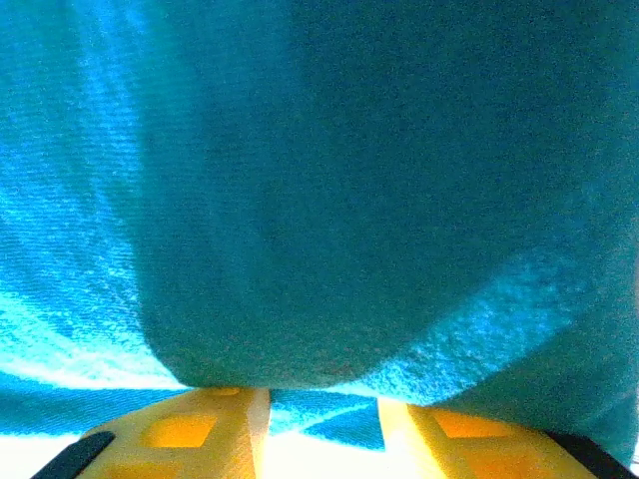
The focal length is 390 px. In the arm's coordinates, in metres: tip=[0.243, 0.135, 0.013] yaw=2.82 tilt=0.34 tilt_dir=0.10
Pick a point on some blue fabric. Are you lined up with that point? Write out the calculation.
Blue fabric: pixel (335, 205)
Where the gripper would land: (327, 387)
Error right in the image ≈ 0.003 m
Error up in the image ≈ 0.053 m
Image right, in the arm's axes = (cos(yaw), sin(yaw)) = (cos(2.82), sin(2.82)) = (-0.949, 0.316)
Image up, in the arm's axes = (-sin(yaw), cos(yaw)) = (-0.316, -0.949)
Move = error right · image right + error up · image up = 0.003 · (-0.949, 0.316) + 0.053 · (-0.316, -0.949) = (-0.020, -0.049) m
Target = tip + move = (0.243, 0.135) + (-0.020, -0.049) = (0.223, 0.086) m
Distance to move = √((-0.020)² + (-0.049)²) = 0.053 m
Lined up (within 0.02 m)? 0.053 ≥ 0.02, so no
